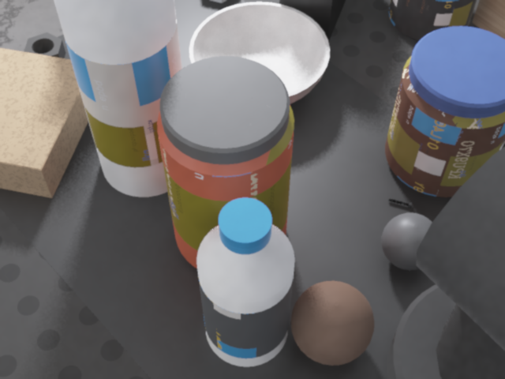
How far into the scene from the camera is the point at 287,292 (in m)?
0.437

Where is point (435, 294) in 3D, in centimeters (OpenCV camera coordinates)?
(12.7, 7.3, 49.1)

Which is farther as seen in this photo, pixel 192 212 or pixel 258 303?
pixel 192 212

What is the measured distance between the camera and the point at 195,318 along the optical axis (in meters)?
0.519

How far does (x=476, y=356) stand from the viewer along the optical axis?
0.402m

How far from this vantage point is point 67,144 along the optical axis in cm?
59.1

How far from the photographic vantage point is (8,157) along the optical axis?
0.556 meters

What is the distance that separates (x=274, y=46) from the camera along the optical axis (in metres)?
0.671

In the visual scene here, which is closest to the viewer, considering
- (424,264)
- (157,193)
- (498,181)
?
(498,181)

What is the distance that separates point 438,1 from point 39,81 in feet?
1.174

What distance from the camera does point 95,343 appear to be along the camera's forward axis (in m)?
0.508

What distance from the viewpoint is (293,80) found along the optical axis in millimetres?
652

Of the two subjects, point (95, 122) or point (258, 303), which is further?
point (95, 122)

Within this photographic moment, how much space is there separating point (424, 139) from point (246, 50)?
8.52 inches

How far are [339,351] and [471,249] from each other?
151 millimetres

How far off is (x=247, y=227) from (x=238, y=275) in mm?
32

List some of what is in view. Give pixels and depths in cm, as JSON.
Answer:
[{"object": "ball", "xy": [332, 323], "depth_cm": 45.9}]

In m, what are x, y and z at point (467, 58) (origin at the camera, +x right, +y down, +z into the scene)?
(0.156, -0.096, 0.517)
